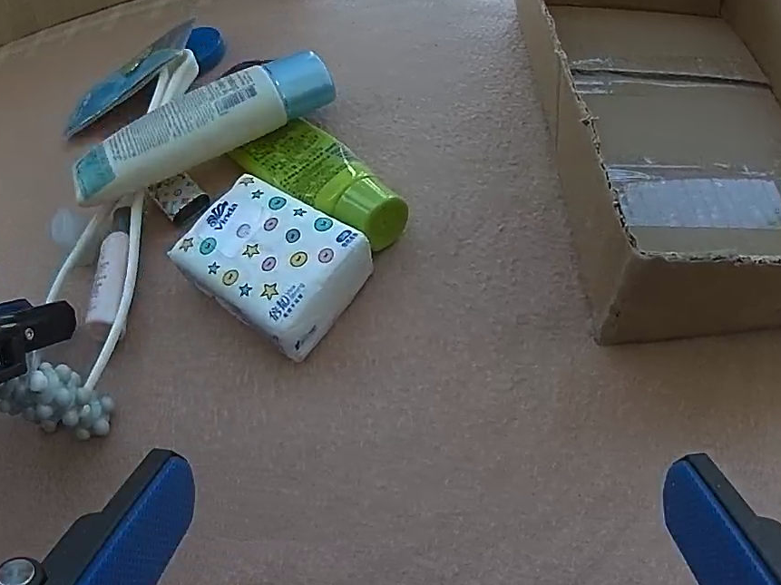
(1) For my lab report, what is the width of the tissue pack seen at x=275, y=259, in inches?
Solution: Best guess: 2.1 inches.
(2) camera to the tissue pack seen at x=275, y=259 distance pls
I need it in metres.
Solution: It's 0.214 metres away.
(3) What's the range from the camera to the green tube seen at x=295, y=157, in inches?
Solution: Looks like 10.5 inches.
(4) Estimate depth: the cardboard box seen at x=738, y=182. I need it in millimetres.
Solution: 250 millimetres.
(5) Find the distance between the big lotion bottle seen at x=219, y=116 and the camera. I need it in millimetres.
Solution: It's roughly 250 millimetres from the lens.
